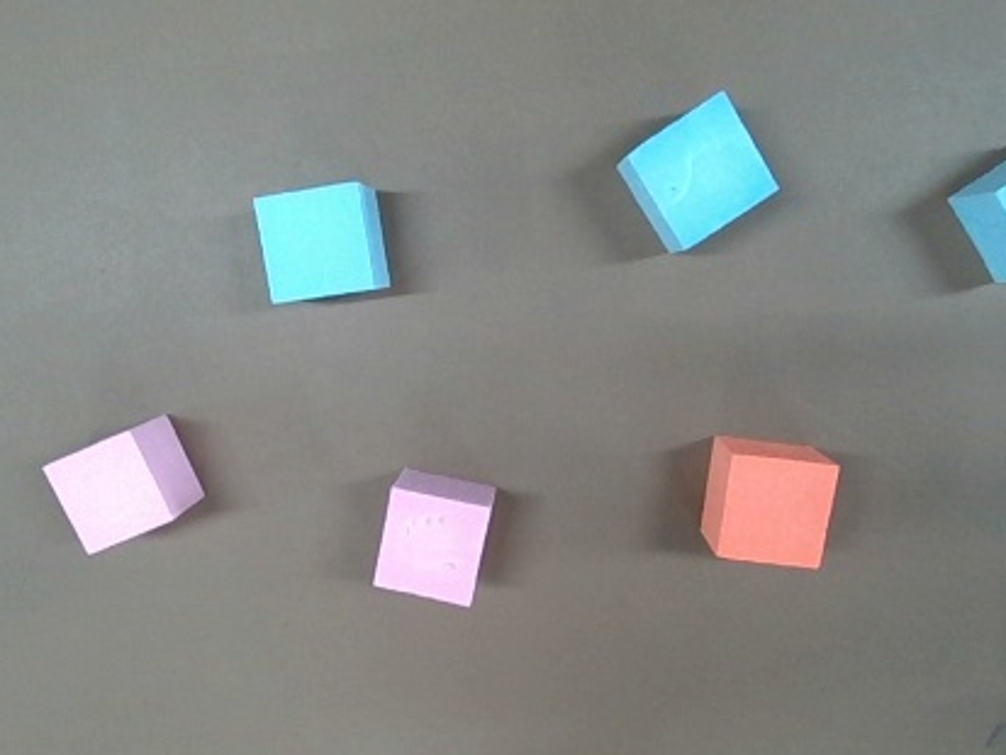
Q1. Jaw opening for the light blue block near x=697, y=174?
[A] 65mm
[B] 32mm
[C] 131mm
[D] 16mm
A1. A

Q2. Tell me how wide the pink block near x=130, y=483 is.
[A] 114mm
[B] 79mm
A2. B

Q3. Between the light blue block near x=697, y=174 and the pink block near x=130, y=483, what's the distance?
[A] 1731mm
[B] 170mm
[C] 799mm
[D] 369mm
A3. D

Q4. Guess how far the orange block near x=768, y=490 is from the lens.
[A] 140mm
[B] 71mm
[C] 534mm
[D] 273mm
A4. C

